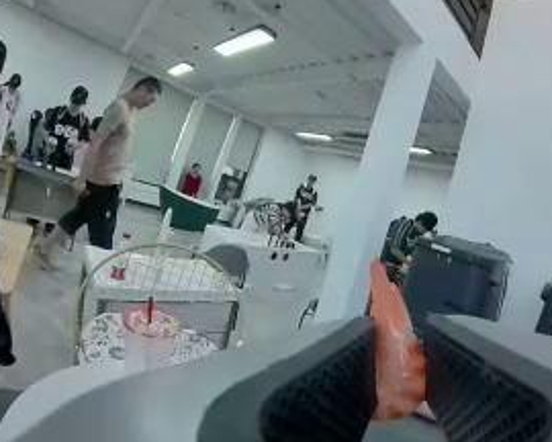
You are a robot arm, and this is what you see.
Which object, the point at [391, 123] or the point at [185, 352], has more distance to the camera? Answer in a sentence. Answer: Between the point at [391, 123] and the point at [185, 352], the object deeper in the scene is the point at [391, 123].
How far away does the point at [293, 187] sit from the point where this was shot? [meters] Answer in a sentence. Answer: The estimated depth of the point at [293, 187] from the camera is 5.76 meters.
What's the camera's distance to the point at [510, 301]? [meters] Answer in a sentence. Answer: From the viewpoint of this photo, the point at [510, 301] is 1.85 meters away.
